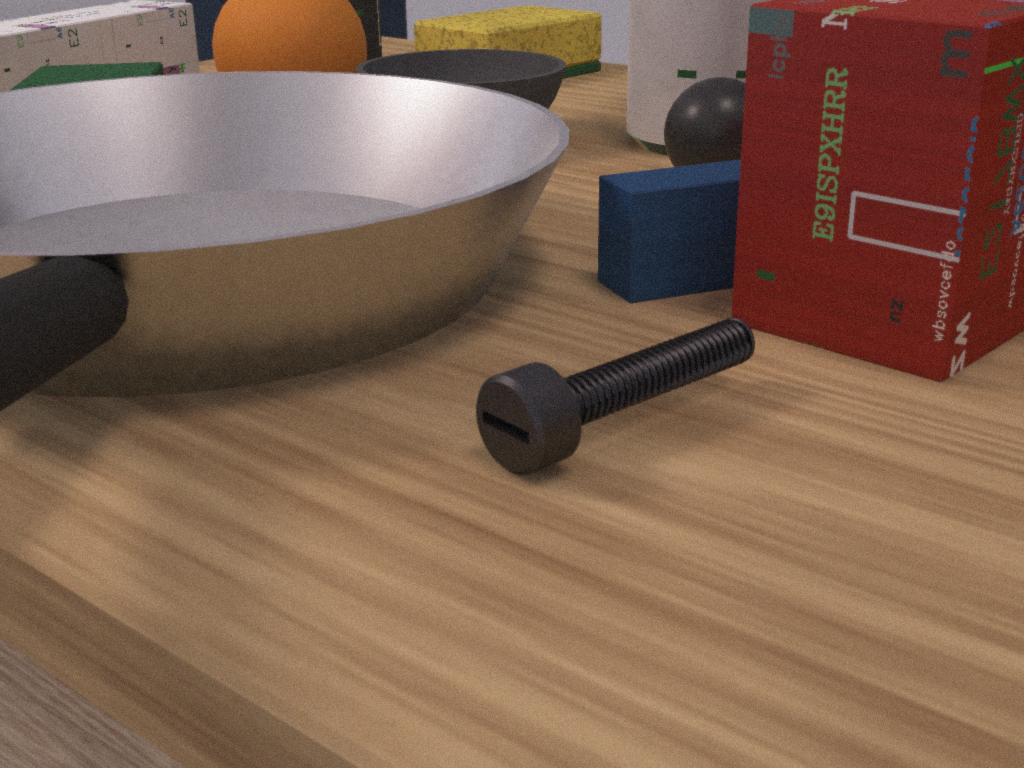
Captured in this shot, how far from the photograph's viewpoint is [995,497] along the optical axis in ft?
0.86

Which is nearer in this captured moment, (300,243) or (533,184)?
(300,243)

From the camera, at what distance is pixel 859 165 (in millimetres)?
316

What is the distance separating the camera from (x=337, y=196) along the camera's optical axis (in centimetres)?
47.8

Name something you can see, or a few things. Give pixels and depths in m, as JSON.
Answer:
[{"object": "bolt", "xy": [556, 408], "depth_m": 0.266}]

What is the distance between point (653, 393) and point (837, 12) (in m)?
0.10

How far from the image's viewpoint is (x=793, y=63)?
32.0 centimetres

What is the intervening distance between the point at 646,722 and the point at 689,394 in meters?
0.13

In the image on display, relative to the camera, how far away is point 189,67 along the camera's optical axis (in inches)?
28.00

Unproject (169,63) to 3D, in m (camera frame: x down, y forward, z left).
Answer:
(-0.178, 0.697, 0.190)

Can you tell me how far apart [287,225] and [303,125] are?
0.07 metres

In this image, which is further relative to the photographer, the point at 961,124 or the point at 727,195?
the point at 727,195

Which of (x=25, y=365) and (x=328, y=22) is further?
(x=328, y=22)

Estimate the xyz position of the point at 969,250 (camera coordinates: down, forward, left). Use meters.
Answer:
(-0.033, 0.307, -0.112)

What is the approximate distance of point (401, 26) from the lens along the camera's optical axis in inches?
117.95

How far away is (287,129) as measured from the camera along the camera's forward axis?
0.49m

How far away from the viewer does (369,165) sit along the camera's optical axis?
0.48m

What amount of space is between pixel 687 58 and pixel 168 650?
1.235 feet
